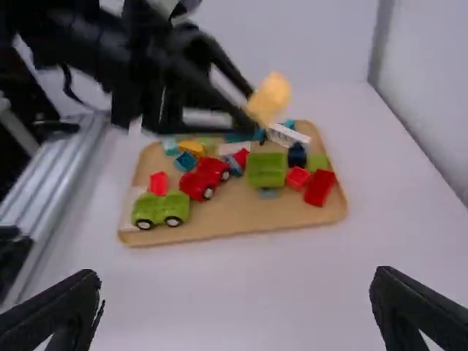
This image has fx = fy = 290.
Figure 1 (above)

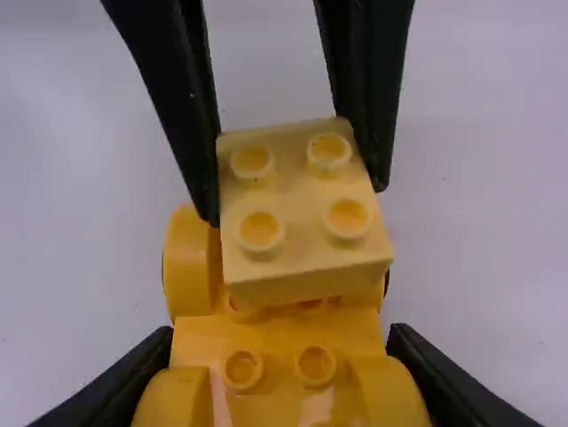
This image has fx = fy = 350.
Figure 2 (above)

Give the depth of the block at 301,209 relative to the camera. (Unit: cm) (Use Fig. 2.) 7.0
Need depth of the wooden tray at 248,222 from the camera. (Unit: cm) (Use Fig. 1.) 46.3
